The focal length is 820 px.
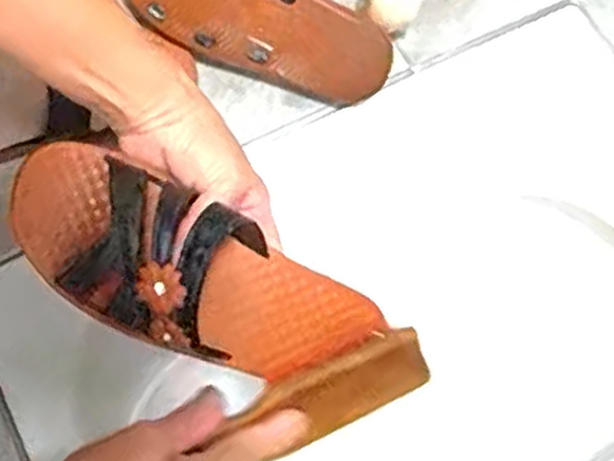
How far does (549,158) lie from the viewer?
0.71 metres

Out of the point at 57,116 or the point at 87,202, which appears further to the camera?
the point at 57,116

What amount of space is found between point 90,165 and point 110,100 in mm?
40

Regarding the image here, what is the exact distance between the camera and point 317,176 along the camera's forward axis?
27.10 inches

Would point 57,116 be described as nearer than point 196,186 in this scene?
No

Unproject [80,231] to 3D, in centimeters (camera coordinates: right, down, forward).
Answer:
(-12.6, 0.0, 44.3)

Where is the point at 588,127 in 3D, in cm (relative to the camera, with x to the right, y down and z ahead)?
(22.2, -8.3, 70.3)

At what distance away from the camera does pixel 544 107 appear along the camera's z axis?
706 millimetres

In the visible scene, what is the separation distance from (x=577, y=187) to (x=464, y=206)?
0.290ft

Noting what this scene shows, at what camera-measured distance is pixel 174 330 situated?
42.4cm

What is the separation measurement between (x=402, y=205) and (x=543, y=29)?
0.18 meters

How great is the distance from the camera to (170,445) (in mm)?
392

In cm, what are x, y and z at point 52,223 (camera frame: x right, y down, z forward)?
(-14.0, -0.4, 43.6)

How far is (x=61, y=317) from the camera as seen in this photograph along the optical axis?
0.61m

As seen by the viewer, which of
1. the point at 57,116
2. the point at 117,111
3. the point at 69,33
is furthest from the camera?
the point at 57,116

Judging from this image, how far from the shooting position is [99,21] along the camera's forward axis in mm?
397

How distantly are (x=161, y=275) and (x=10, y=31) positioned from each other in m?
0.14

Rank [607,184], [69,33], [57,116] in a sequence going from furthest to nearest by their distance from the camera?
[607,184], [57,116], [69,33]

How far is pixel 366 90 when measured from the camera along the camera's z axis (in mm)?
638

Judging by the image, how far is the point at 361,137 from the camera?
0.70 m

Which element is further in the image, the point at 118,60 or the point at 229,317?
the point at 229,317

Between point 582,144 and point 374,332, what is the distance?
0.32 meters

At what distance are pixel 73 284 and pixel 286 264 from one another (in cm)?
12.2
